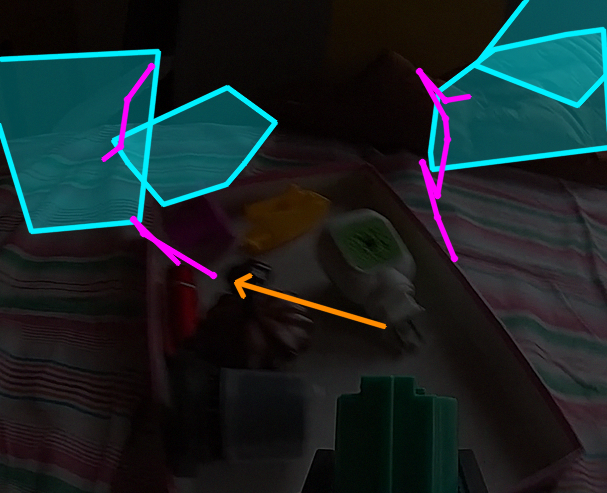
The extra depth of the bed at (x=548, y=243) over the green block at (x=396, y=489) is 287mm.
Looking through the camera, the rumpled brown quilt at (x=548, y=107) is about 489mm away.
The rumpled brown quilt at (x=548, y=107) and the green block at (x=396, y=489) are 553mm apart.
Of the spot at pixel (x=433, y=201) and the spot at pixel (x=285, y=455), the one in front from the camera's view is the spot at pixel (x=285, y=455).
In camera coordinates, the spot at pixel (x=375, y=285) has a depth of 256mm.
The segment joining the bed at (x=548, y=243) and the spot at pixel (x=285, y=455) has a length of 314mm.
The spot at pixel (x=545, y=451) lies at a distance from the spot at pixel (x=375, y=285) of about 135mm.
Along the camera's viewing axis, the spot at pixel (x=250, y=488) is 188mm out.
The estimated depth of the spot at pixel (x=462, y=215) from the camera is 379mm.
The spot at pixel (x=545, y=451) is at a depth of 187mm.
